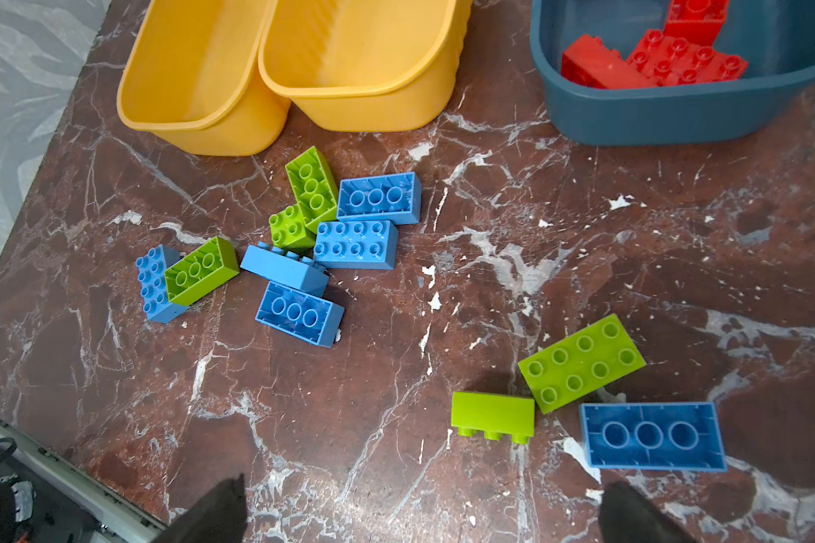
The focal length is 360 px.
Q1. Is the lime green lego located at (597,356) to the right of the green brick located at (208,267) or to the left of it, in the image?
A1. right

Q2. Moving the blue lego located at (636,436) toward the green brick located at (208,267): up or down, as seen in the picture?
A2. up

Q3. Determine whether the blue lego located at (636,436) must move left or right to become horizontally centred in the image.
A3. left

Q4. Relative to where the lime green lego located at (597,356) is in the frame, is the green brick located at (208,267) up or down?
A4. up

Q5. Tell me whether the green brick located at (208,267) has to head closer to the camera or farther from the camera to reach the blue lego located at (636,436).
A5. closer

